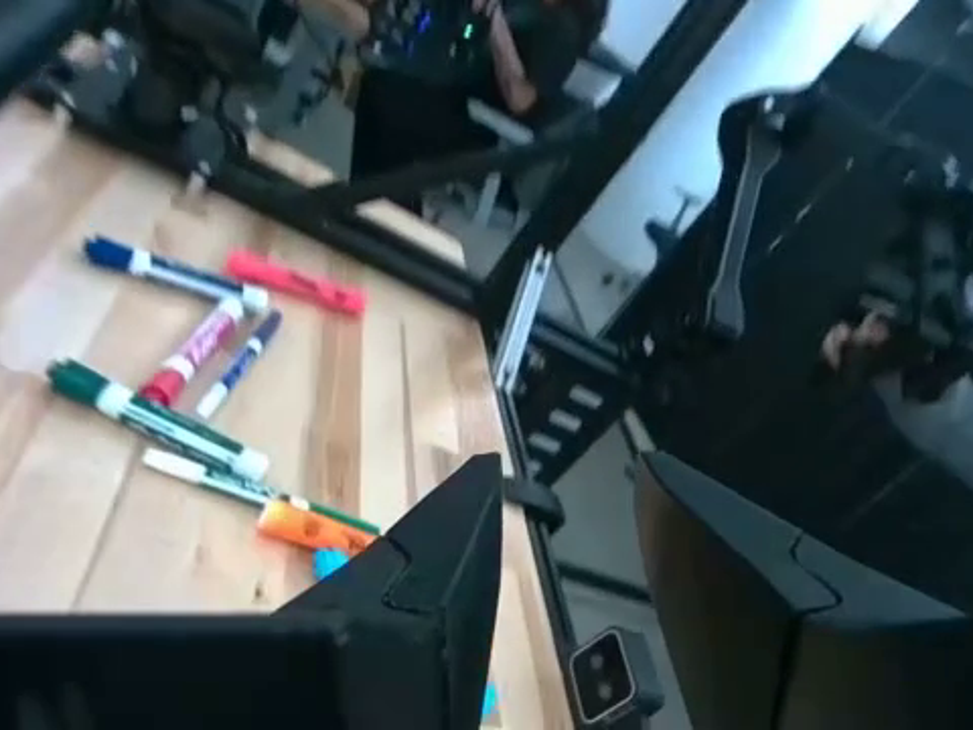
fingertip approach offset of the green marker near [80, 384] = 22cm
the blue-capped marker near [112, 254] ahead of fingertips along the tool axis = 34cm
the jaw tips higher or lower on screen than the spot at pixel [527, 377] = Lower
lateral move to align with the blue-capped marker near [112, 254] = Left: 28cm
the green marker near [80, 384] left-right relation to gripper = Left
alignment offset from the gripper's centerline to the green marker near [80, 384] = Left: 24cm, then down: 7cm
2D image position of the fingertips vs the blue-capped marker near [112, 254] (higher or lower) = Lower
